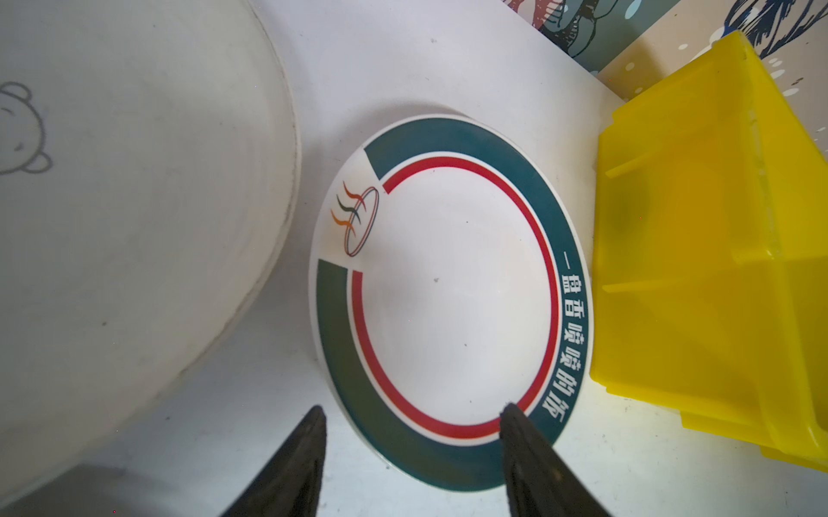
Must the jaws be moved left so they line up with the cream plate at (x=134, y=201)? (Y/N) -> Y
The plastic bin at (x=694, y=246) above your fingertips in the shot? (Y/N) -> Y
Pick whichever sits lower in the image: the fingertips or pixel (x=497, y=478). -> Pixel (x=497, y=478)
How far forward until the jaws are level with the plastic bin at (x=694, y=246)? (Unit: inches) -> About 3.6 in
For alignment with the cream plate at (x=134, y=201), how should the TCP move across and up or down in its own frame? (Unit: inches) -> Left: 4.0 in, then up: 2.2 in
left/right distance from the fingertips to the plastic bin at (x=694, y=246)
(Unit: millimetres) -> Right: 170 mm
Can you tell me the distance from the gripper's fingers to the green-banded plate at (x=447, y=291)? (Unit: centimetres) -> About 8.0 cm
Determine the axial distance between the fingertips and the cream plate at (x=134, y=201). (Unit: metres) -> About 0.044 m
